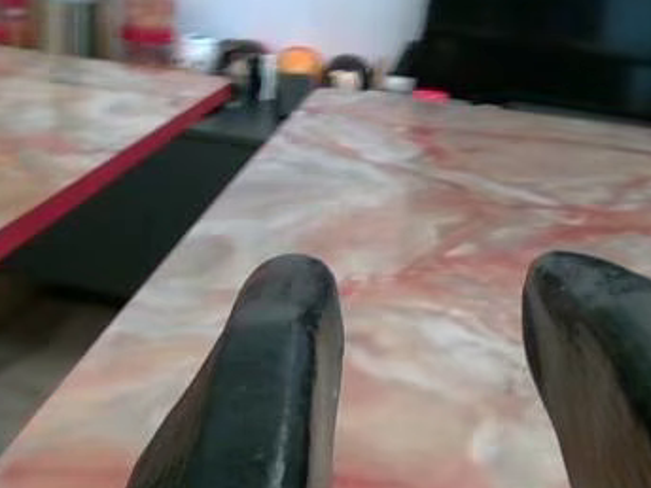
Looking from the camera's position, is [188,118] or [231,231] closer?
[231,231]

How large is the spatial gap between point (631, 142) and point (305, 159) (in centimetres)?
40.9

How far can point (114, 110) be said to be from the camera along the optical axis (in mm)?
756

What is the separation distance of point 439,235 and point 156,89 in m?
0.47

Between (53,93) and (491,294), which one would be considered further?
(53,93)

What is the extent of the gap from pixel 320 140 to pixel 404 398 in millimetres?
438

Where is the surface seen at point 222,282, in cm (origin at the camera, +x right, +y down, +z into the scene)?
(-5.5, 2.1, 41.7)

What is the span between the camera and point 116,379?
12.72 inches

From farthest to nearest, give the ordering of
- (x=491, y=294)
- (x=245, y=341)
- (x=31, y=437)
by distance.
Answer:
(x=491, y=294), (x=31, y=437), (x=245, y=341)

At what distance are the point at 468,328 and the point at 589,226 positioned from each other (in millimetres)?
214

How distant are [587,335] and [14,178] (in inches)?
20.62

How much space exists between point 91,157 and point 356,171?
0.21m

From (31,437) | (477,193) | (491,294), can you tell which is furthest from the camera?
(477,193)

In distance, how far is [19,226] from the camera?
48.1cm

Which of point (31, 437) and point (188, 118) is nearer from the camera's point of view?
point (31, 437)

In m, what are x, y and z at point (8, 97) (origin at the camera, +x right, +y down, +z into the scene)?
(-0.310, -0.143, 0.755)

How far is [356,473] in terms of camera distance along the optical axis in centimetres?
27.9

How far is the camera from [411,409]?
320mm

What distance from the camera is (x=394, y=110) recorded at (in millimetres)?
888

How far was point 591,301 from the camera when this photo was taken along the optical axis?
0.08 m

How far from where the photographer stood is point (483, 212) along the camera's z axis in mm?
565

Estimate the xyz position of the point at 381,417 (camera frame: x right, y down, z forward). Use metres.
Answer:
(0.023, 0.071, 0.313)

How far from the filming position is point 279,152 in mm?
676
